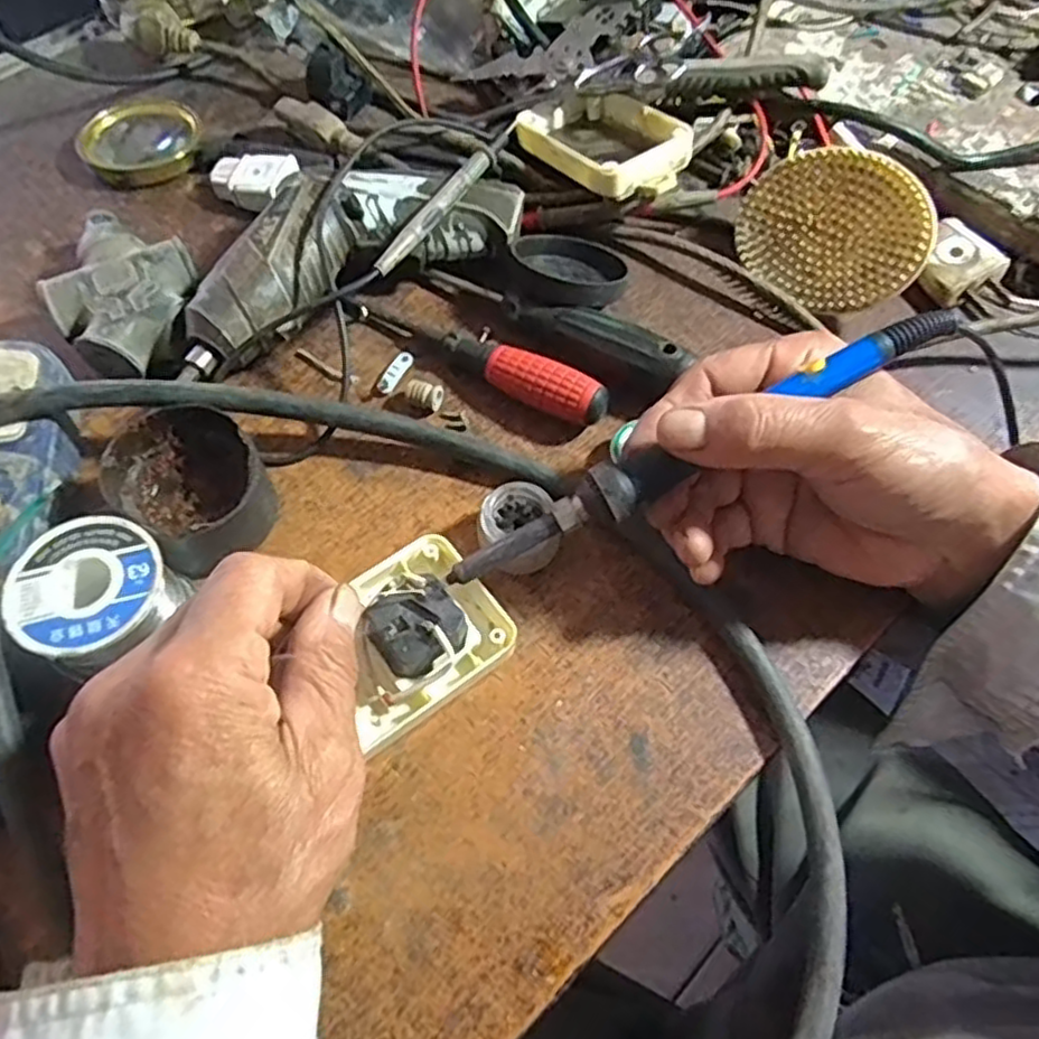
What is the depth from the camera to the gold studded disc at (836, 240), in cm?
38.0
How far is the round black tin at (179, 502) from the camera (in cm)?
31.4
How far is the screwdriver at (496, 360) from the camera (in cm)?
36.0
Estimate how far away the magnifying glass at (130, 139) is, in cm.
43.2
